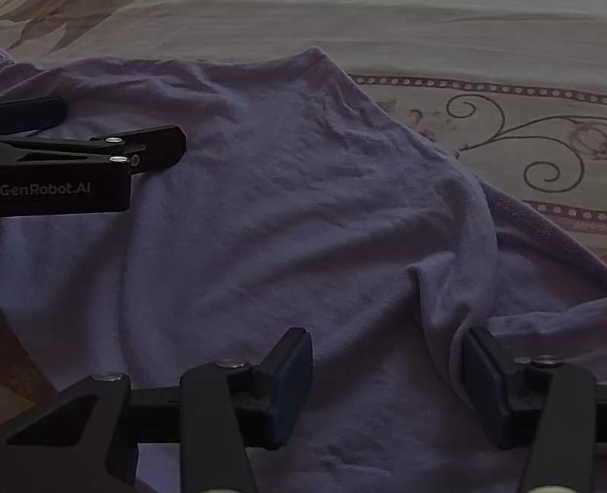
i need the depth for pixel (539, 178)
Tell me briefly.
20.6 centimeters from the camera.
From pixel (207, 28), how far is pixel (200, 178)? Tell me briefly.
About 14.2 centimeters.
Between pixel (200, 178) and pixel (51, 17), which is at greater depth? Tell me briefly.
The more distant is pixel (51, 17).
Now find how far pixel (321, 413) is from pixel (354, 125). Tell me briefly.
approx 12.6 centimeters
